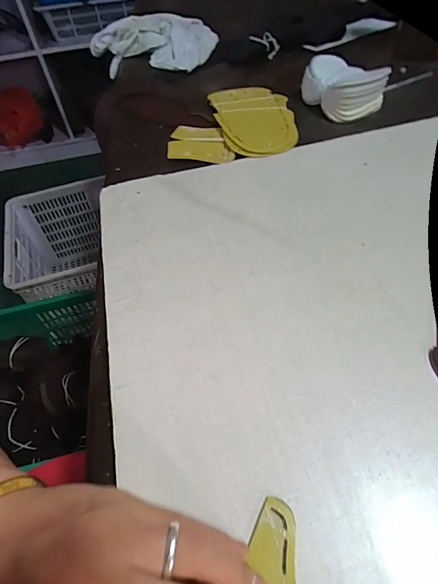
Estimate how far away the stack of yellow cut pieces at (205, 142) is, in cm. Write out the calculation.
Opposite edges: (166, 149), (235, 155)
Actual size ≈ 8.7 cm
Apparent size = √((235 − 166)² + (155 − 149)²) = 69 px
Focal length ≈ 360 px
Distance = focal length × actual size ÷ apparent size = 360 × 8.7 ÷ 69 = 45.4 cm
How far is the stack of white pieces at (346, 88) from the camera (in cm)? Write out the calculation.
Opposite edges: (300, 85), (386, 85)
Actual size ≈ 11.9 cm
Apparent size = 386 − 300 = 86 px
Distance = focal length × actual size ÷ apparent size = 360 × 11.9 ÷ 86 = 49.8 cm
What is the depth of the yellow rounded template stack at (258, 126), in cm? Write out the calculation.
Opposite edges: (214, 117), (294, 117)
Actual size ≈ 10.8 cm
Apparent size = 294 − 214 = 80 px
Distance = focal length × actual size ÷ apparent size = 360 × 10.8 ÷ 80 = 48.6 cm
